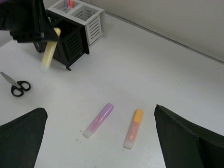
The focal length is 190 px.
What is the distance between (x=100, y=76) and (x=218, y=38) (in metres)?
0.415

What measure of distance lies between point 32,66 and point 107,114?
0.350m

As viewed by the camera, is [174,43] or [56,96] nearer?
[56,96]

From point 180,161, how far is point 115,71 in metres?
0.575

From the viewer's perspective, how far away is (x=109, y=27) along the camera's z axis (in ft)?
2.691

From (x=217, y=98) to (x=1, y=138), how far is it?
0.622 m

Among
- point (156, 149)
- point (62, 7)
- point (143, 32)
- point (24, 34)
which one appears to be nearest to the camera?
point (24, 34)

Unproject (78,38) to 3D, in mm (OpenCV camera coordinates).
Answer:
(-113, -154, 641)

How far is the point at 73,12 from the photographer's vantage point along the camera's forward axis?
2.218ft

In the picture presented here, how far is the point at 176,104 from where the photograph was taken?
577mm

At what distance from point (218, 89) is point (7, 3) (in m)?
0.607

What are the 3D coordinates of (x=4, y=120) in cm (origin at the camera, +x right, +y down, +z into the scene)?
(-32.9, 11.1, 56.6)

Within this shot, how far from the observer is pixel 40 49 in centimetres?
71.8

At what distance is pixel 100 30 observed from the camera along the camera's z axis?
0.737 metres

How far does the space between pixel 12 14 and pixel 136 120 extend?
1.285ft

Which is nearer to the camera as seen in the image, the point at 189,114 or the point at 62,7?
the point at 189,114

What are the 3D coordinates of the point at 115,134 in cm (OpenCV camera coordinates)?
(1.0, 14.0, 52.7)

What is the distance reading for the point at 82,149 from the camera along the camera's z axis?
50.3cm

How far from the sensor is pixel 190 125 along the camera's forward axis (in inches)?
3.98

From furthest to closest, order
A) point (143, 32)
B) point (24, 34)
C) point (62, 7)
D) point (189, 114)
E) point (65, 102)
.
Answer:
point (143, 32)
point (62, 7)
point (65, 102)
point (189, 114)
point (24, 34)

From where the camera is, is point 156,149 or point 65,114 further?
point 65,114

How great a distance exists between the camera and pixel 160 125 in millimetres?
135

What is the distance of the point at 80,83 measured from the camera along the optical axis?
0.641 metres
